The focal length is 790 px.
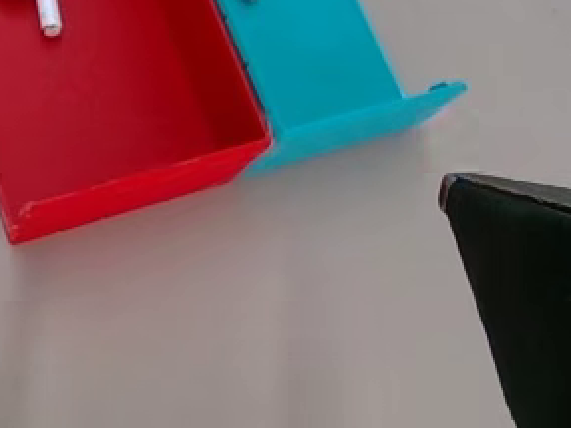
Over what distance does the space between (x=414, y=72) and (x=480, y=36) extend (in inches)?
1.54

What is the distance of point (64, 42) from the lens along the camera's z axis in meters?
0.240

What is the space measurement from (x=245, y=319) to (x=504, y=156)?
0.124 metres

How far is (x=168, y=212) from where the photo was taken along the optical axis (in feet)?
0.783

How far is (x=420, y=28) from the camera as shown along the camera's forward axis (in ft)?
1.008

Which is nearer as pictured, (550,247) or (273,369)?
(550,247)

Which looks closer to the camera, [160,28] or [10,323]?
[10,323]

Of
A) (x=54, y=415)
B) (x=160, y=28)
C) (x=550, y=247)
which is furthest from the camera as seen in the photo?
(x=160, y=28)

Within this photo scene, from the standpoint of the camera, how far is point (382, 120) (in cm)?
26.2

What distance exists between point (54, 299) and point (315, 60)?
0.420 feet

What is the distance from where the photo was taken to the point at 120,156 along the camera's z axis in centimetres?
23.7

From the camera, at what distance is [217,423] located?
0.743 ft

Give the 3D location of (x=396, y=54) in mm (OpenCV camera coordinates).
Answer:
(41, -60, 298)

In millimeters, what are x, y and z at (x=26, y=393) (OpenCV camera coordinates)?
(-68, 48, 205)

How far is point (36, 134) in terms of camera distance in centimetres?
22.7

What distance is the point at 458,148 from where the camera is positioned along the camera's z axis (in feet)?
0.970

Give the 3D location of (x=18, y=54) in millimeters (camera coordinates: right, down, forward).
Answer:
(-82, -49, 232)

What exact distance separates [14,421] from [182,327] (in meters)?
0.054

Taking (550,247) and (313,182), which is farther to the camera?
(313,182)

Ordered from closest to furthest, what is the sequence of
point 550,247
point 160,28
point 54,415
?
1. point 550,247
2. point 54,415
3. point 160,28

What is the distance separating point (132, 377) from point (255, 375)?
37 mm

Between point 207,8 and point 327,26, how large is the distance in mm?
64

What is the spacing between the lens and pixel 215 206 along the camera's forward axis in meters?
0.246
